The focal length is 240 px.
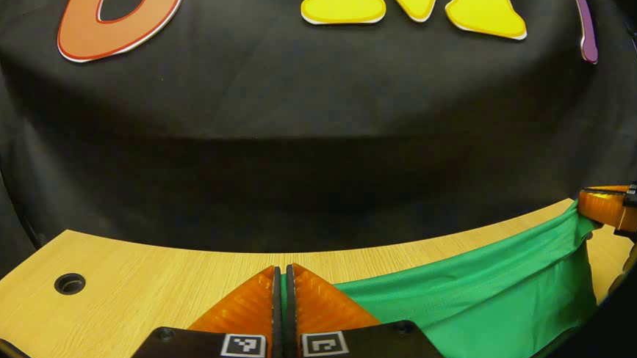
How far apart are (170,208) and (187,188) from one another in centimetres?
5.5

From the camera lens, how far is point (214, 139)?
0.287 metres

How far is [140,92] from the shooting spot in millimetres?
239

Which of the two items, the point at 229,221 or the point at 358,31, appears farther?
the point at 229,221

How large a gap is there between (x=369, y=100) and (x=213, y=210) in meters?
0.284

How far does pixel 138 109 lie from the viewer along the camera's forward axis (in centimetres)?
24.7

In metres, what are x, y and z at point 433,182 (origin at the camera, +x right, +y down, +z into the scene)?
(0.176, 0.010, 0.332)

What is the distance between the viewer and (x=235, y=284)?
24.7cm

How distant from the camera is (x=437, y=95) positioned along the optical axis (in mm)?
274

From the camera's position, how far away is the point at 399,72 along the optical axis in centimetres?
26.5

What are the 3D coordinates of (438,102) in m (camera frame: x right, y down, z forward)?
(0.169, -0.112, 0.278)

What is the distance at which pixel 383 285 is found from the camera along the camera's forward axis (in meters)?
0.236

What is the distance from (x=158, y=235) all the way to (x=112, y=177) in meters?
0.141

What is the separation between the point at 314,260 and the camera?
0.303m

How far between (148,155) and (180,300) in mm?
234

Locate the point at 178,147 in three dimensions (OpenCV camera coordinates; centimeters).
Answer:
(-19.5, -4.8, 28.4)

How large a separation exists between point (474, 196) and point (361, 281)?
0.257 m

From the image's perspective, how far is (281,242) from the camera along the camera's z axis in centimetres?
34.5

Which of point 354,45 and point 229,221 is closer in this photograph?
point 354,45

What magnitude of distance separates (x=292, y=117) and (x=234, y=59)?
11.9 centimetres
